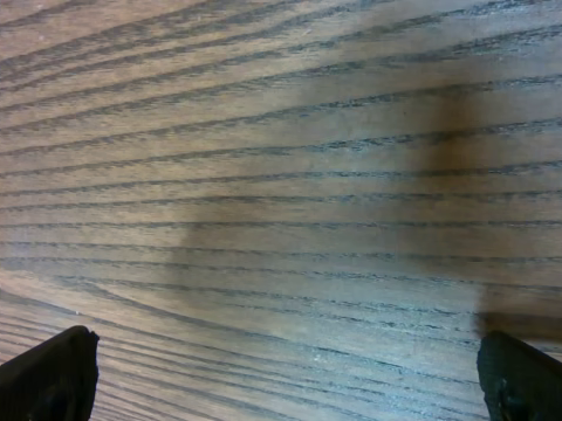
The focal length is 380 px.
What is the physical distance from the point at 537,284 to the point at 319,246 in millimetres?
57

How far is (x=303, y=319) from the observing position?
0.119 meters

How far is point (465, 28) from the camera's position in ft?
0.275

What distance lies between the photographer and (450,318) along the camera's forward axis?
4.05 inches

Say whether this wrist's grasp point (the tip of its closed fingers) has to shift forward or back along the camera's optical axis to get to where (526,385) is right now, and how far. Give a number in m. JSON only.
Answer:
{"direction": "back", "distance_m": 0.020}

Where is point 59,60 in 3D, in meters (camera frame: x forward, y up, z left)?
(0.124, 0.048, 0.071)

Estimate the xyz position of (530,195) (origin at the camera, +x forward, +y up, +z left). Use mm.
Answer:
(88, 4, -60)

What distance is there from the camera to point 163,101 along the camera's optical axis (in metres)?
0.115

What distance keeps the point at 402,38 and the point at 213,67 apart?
0.167ft

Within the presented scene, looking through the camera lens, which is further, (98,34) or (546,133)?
(98,34)

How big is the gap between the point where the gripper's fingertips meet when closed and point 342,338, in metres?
0.026

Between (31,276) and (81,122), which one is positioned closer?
(81,122)

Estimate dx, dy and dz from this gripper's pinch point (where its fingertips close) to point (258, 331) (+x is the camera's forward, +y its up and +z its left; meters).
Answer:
(0.031, -0.006, 0.011)

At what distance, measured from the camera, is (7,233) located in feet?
0.505

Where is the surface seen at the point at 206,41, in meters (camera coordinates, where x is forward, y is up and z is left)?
(0.106, 0.047, 0.020)

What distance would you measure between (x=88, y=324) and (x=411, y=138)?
0.455 ft

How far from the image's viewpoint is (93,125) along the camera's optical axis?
0.414 feet

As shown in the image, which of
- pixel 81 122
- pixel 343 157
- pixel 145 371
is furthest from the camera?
pixel 145 371

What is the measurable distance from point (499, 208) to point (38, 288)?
0.169m

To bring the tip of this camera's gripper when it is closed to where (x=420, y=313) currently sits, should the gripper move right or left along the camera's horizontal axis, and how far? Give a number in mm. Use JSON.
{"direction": "right", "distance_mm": 35}

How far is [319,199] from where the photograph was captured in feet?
0.350

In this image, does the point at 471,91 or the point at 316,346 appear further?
the point at 316,346

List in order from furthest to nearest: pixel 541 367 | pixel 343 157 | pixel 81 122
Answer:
1. pixel 81 122
2. pixel 343 157
3. pixel 541 367

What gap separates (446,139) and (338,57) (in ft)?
0.111

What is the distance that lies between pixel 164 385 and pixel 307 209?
9.4cm

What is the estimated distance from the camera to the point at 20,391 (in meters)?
0.071

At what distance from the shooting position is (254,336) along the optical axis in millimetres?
127
